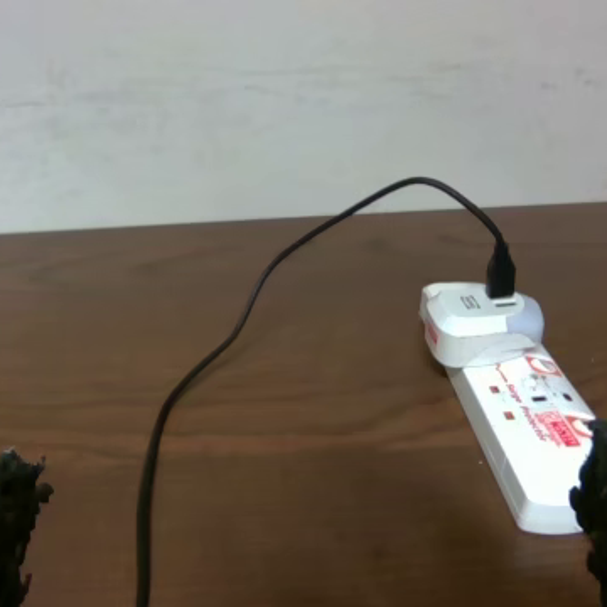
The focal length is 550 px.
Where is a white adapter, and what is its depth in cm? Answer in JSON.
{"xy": [525, 407], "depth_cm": 31.1}
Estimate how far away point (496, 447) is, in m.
0.298
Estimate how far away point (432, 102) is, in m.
0.571
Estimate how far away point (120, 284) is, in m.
0.511
